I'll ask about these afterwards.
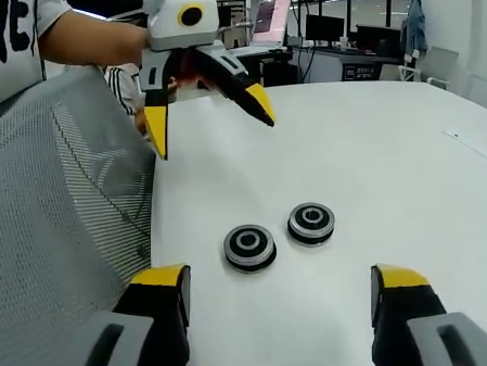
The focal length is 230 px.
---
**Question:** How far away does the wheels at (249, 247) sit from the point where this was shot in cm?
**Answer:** In camera coordinates, the wheels at (249, 247) have a depth of 18.2 centimetres.

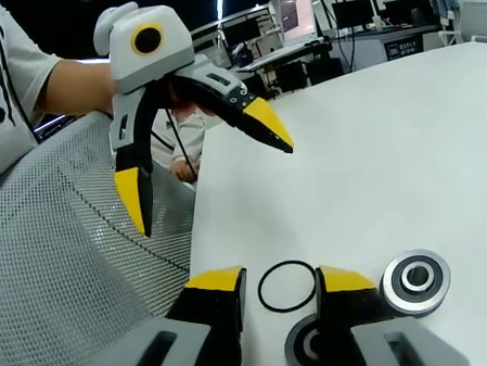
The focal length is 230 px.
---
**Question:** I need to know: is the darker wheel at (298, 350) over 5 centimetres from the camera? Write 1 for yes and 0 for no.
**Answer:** 1

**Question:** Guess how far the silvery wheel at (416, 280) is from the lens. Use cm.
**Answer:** The silvery wheel at (416, 280) appears at a camera distance of 9.4 centimetres.

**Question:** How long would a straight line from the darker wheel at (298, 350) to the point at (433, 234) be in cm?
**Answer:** A string stretched from the darker wheel at (298, 350) to the point at (433, 234) would measure 12.3 centimetres.

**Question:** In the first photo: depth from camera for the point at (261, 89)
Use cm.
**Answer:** In camera coordinates, the point at (261, 89) has a depth of 21.9 centimetres.

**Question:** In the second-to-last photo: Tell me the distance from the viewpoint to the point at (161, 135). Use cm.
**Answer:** Seen from the camera, the point at (161, 135) lies at a depth of 19.8 centimetres.

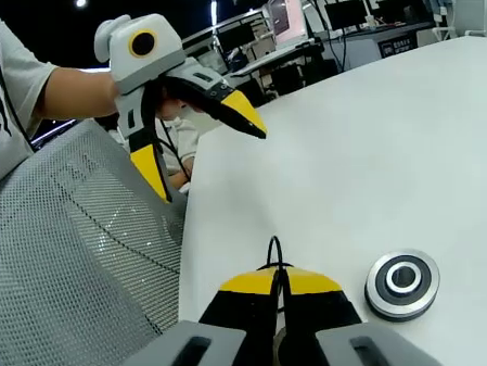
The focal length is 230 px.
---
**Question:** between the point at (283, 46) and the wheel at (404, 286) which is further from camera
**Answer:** Measured from the camera, the farther of the point at (283, 46) and the wheel at (404, 286) is the point at (283, 46).

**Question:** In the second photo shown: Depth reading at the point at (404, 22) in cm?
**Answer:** The distance from the camera to the point at (404, 22) comes out to 145.4 centimetres.

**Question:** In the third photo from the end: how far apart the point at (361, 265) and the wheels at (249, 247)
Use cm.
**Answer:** A string stretched from the point at (361, 265) to the wheels at (249, 247) would measure 9.8 centimetres.

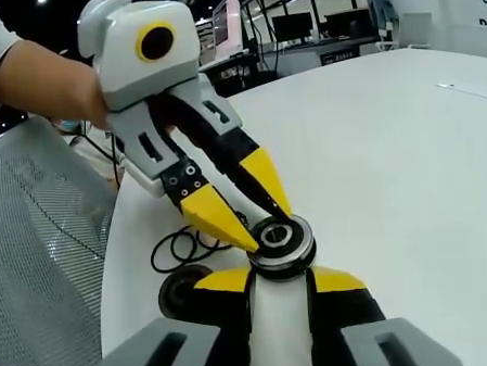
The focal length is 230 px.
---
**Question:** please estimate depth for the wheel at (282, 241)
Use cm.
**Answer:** The image puts the wheel at (282, 241) at a depth of 13.3 centimetres.

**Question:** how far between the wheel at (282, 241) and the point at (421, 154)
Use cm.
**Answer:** The real-world distance between the wheel at (282, 241) and the point at (421, 154) is approximately 16.3 centimetres.

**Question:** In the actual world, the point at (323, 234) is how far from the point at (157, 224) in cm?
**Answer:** The distance from the point at (323, 234) to the point at (157, 224) is 16.1 centimetres.

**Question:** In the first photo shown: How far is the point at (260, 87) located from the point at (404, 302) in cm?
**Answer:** A straight line from the point at (260, 87) to the point at (404, 302) would be 21.7 centimetres long.

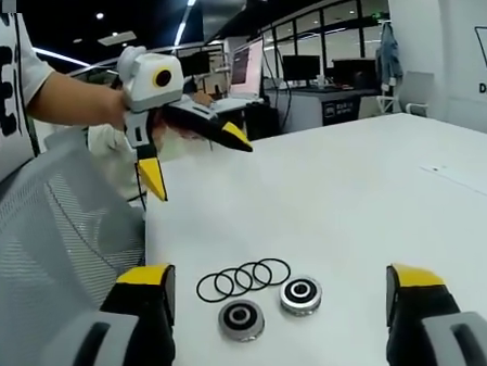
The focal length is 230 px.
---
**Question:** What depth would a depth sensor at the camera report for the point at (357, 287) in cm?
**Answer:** The point at (357, 287) has a depth from the camera of 21.1 centimetres.

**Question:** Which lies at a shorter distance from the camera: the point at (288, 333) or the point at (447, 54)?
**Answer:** The point at (288, 333) and the point at (447, 54) differ in depth, and the closer of them is the point at (288, 333).

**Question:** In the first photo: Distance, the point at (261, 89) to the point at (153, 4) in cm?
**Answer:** The estimated distance from the point at (153, 4) to the point at (261, 89) is 15.5 centimetres.

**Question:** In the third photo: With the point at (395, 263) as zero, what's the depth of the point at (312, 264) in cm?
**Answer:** Depth-wise, the point at (312, 264) exceeds the point at (395, 263) by 5.1 centimetres.

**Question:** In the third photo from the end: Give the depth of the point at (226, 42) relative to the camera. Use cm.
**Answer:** The point at (226, 42) sits 282.5 centimetres from the camera.

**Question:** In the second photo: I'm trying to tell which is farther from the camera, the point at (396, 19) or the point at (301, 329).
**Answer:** Measured from the camera, the farther of the point at (396, 19) and the point at (301, 329) is the point at (396, 19).

